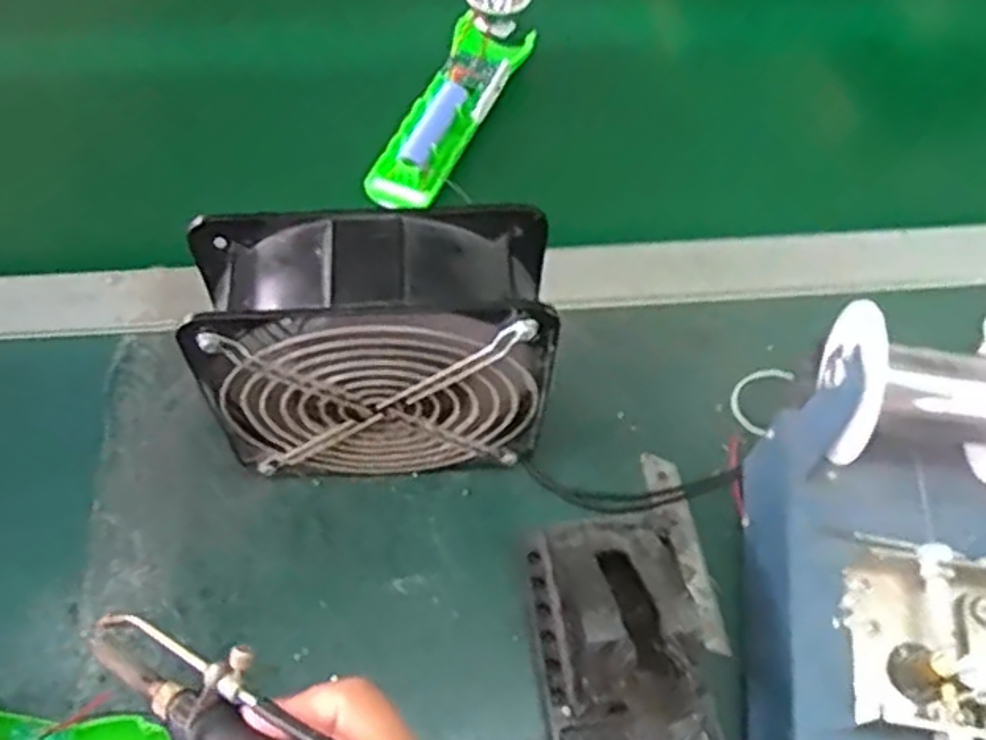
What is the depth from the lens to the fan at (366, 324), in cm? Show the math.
Edges: (176, 339), (559, 339)
Actual size across the view ≈ 17.7 cm
Apparent size = 559 - 176 = 383 px
Focal length ≈ 890 px
Depth = focal length × actual size / apparent size = 890 × 17.7 / 383 = 41.1 cm
